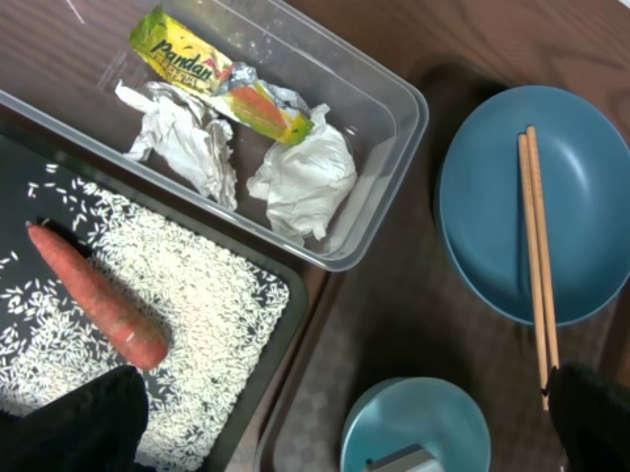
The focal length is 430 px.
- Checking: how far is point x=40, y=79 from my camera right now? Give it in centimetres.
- Roughly 32.2cm
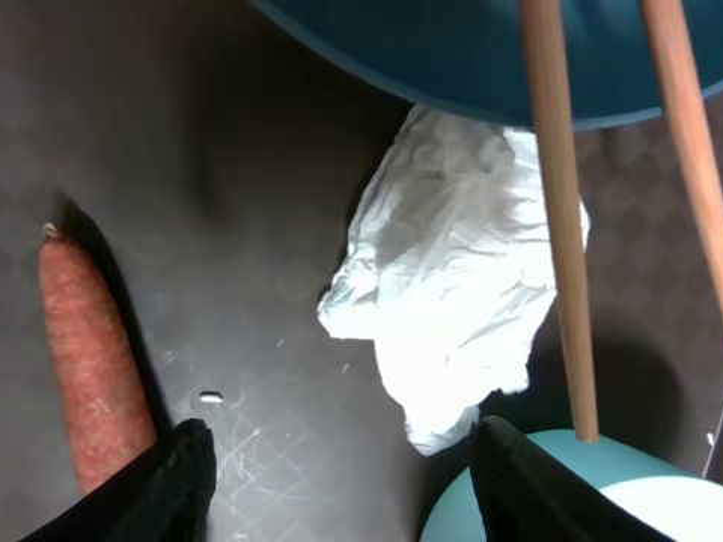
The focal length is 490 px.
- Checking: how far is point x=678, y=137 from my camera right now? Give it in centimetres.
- Roughly 10.7cm
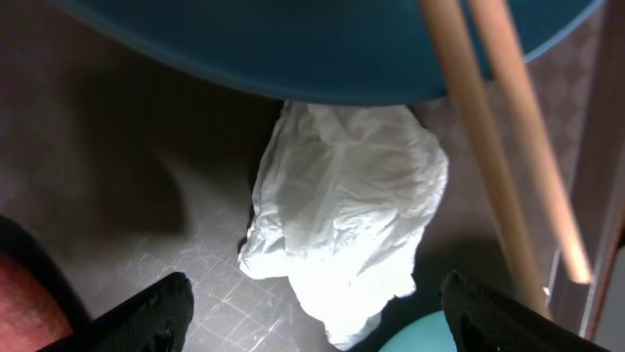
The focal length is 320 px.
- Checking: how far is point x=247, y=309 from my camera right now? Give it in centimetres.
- Roughly 12.6cm
